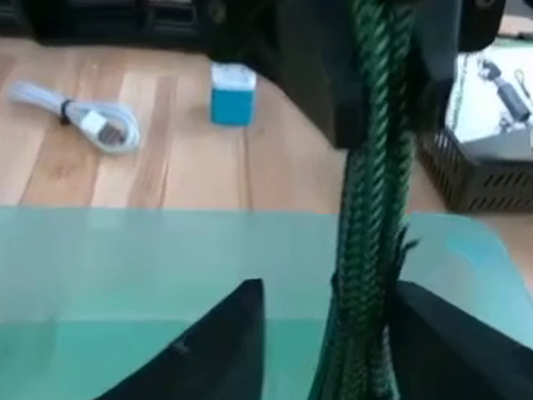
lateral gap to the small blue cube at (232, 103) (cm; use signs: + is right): -5.1
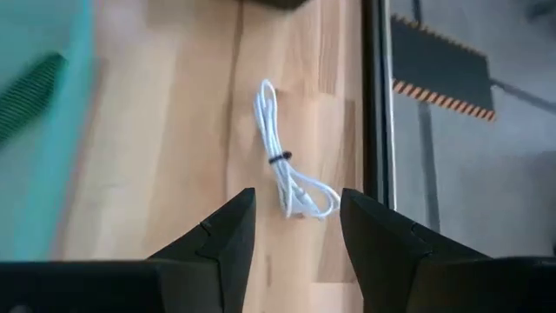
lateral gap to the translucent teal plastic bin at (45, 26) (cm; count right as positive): -17.2
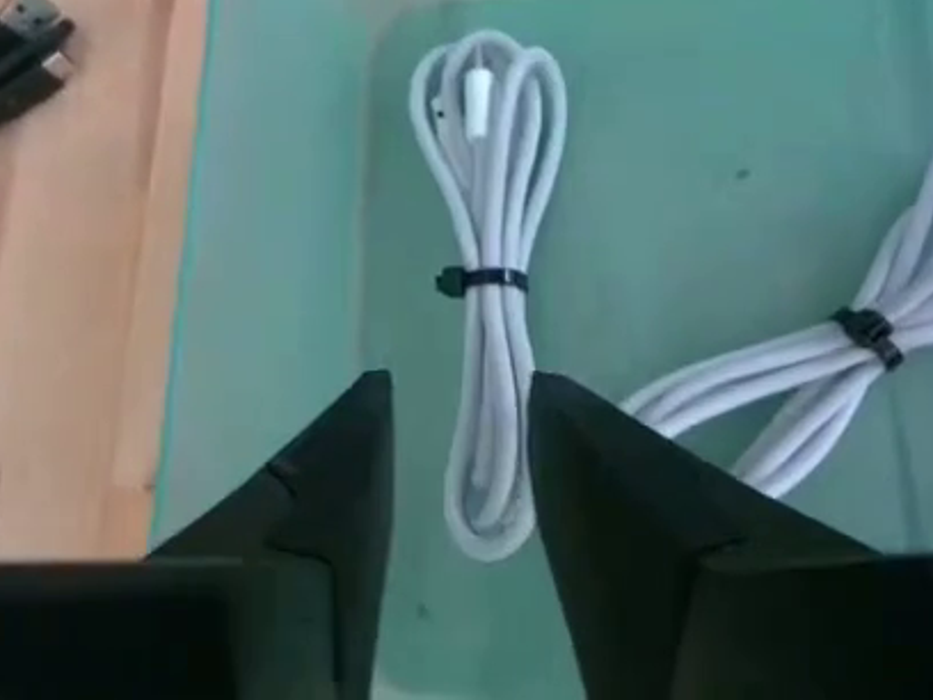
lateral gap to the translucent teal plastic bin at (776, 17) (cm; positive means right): 7.6
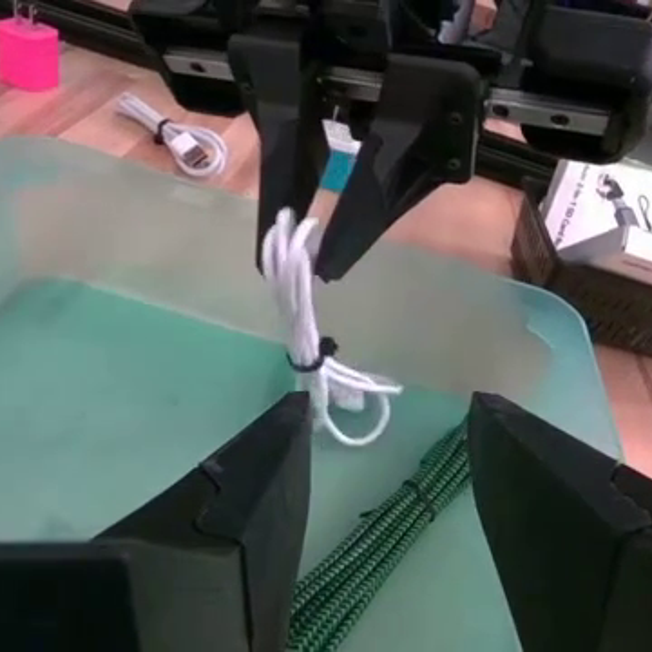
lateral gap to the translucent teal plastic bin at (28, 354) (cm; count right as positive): -14.2
